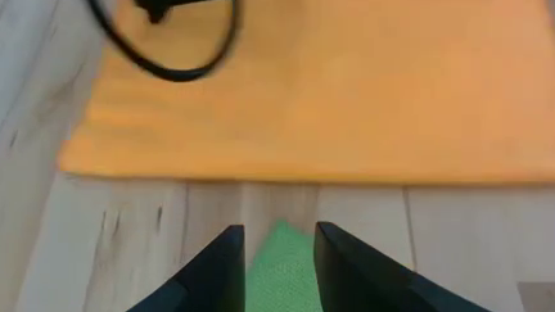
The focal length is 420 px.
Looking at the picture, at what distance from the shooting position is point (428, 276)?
205 millimetres

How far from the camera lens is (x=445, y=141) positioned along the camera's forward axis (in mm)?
239

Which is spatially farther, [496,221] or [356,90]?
[356,90]

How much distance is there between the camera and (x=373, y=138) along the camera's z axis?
0.807 ft

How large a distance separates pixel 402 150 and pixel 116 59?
22.2cm

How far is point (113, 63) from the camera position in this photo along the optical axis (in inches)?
12.38

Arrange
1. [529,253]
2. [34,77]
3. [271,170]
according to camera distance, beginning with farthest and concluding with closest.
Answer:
[34,77], [271,170], [529,253]

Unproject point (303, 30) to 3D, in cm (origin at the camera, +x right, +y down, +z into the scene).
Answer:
(1.8, -8.8, 29.6)

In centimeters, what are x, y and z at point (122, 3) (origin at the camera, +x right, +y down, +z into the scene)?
(-13.4, -13.2, 35.2)

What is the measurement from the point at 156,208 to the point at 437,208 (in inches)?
6.18

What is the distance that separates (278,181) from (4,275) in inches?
6.90

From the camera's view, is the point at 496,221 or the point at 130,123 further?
the point at 130,123

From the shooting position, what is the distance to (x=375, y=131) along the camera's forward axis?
248 millimetres

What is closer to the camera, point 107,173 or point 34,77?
point 107,173

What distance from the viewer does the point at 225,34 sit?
12.19 inches

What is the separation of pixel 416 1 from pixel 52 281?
295mm

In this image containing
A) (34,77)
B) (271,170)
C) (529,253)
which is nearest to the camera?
(529,253)

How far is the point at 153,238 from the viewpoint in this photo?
0.770ft

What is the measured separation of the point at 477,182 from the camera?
22.5cm

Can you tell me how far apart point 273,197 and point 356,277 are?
0.531ft

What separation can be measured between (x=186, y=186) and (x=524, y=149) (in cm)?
18.7

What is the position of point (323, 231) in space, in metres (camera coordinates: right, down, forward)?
(0.011, 0.018, 0.101)

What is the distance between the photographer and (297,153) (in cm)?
24.7
